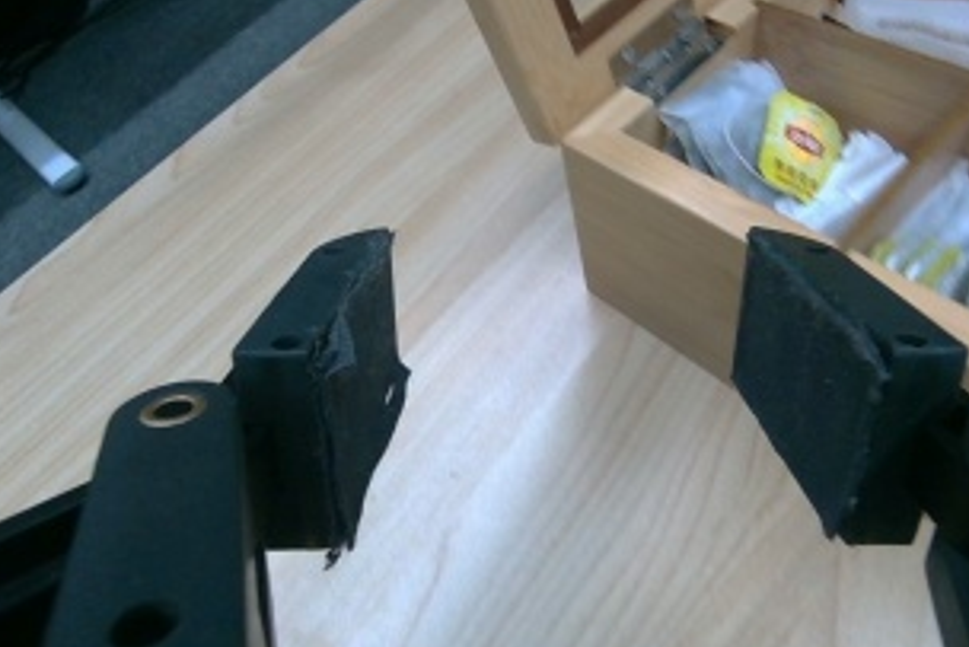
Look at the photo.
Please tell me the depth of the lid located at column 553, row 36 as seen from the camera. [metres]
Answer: Roughly 0.187 metres.
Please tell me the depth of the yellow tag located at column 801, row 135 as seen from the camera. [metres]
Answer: Roughly 0.207 metres.
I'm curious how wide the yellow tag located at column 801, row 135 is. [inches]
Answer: Best guess: 0.9 inches.
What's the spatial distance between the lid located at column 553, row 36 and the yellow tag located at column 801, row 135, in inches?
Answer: Roughly 3.2 inches in a straight line.
